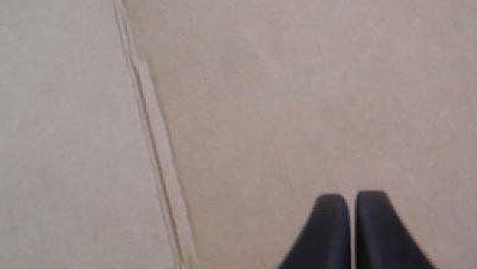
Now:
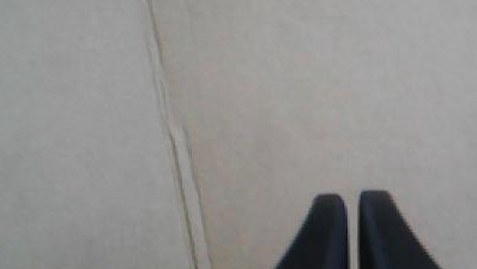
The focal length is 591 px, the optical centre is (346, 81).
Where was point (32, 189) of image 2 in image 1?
out of view
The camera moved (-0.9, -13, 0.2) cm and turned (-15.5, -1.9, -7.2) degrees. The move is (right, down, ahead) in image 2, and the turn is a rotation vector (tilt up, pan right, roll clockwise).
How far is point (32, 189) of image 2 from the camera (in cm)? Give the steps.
Match in image 1: out of view, so can't triangulate
Depth ≈ 27.9 cm
